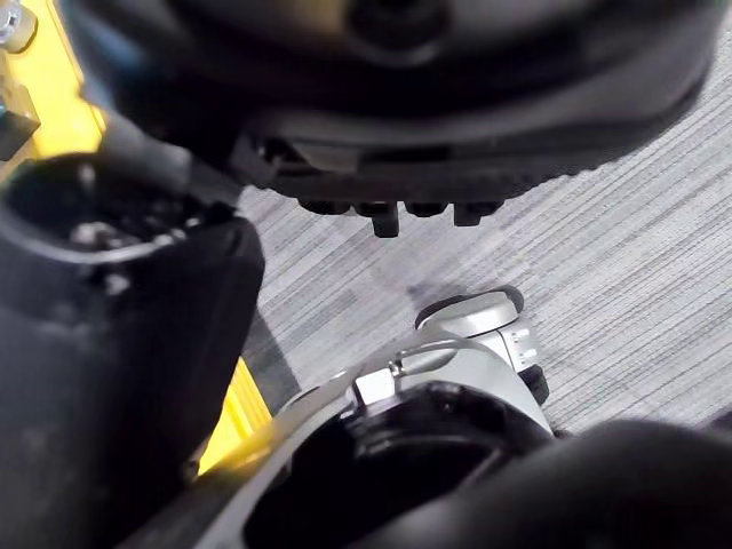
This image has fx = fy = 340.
Prompt: For pixel (267, 206) and pixel (493, 300), whose distance to the camera is larger? Answer in a sentence.
Response: In terms of distance to the camera, between pixel (267, 206) and pixel (493, 300) the larger belongs to pixel (267, 206).

Prompt: Estimate the depth separation of pixel (679, 252) relative to pixel (418, 511). Report lengths in inches. Answer in a sentence.
Response: The depth offset of pixel (679, 252) relative to pixel (418, 511) is 19 inches.

Prompt: distance from camera to pixel (415, 255)? Report lengths in inches. Answer in a sentence.
Response: Pixel (415, 255) lies at roughly 25 inches from the camera.

Prompt: Quick one: depth of pixel (126, 397)? Report lengths in inches. Answer in a sentence.
Response: The image puts pixel (126, 397) at a depth of 2 inches.

